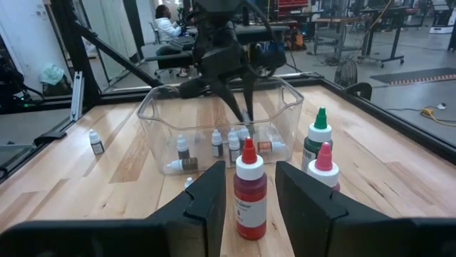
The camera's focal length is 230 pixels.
Q1. Going by the picture, should the pink bottle located at <323, 166> be shifted right or left to make it less off-centre?
A1. left

Q2. Splitting the photo into two halves along a vertical line through the gripper, is the pink bottle located at <323, 166> missing from the left or right part?
A2. left

